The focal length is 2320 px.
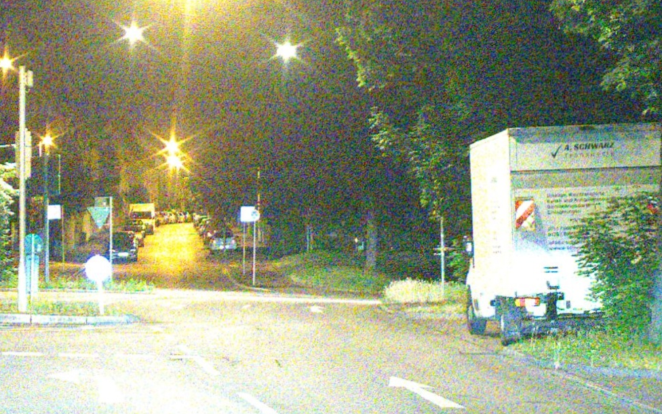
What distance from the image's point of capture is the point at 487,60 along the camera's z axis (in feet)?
142

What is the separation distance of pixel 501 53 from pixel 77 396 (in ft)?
73.2

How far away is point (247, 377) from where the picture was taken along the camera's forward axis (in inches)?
998

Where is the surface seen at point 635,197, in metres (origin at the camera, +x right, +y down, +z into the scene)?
(4.12, -0.13, 31.80)

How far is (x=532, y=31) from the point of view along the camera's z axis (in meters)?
43.0

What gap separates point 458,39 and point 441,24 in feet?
3.62

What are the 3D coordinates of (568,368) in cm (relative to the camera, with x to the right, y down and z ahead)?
(281, 190, 2775)

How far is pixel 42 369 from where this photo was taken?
2571cm

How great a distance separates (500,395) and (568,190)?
8.64m

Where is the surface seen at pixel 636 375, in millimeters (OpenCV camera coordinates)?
(3357, 1850, 25779)

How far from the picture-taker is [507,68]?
158 feet

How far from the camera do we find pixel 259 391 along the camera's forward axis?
2305 cm

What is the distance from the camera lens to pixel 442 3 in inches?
1709

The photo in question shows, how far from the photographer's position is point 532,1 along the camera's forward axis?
4293cm

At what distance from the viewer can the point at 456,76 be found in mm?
45115

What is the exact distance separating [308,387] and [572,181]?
889cm
